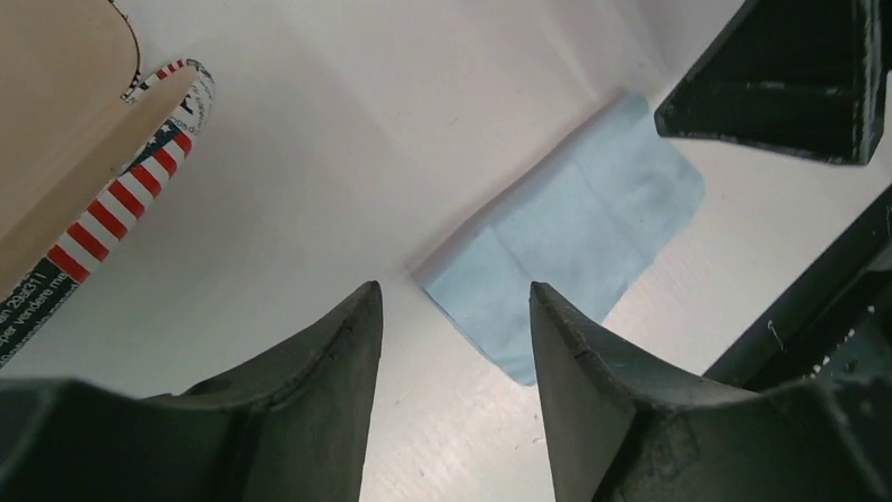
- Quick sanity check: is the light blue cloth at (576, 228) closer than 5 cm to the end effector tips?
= no
